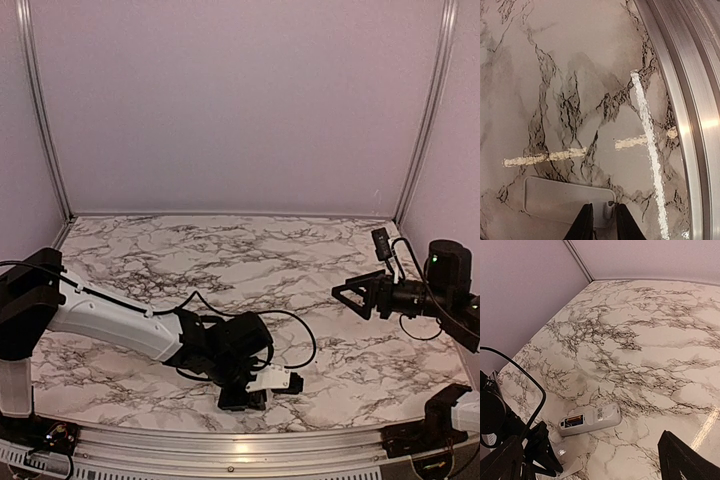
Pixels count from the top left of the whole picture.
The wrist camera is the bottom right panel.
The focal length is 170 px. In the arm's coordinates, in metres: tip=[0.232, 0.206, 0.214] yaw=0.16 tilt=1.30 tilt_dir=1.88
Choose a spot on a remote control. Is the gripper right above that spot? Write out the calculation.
Remote control: at (591, 420)
Going straight down, the gripper lands at: (650, 472)
Offset right in the image ≈ -0.095 m
Offset up in the image ≈ 0.116 m
Image right, in the arm's axes = (cos(yaw), sin(yaw)) = (cos(0.16), sin(0.16)) = (0.987, 0.159)
Image up, in the arm's axes = (-sin(yaw), cos(yaw)) = (-0.159, 0.987)
Move = offset right · image right + offset up · image up = -0.095 · (0.987, 0.159) + 0.116 · (-0.159, 0.987) = (-0.112, 0.099) m
Goal = tip + move = (0.232, 0.206) + (-0.112, 0.099) = (0.120, 0.305) m
Distance to move = √((-0.112)² + 0.099²) = 0.149 m
Lined up (within 0.02 m)? 0.149 ≥ 0.02, so no
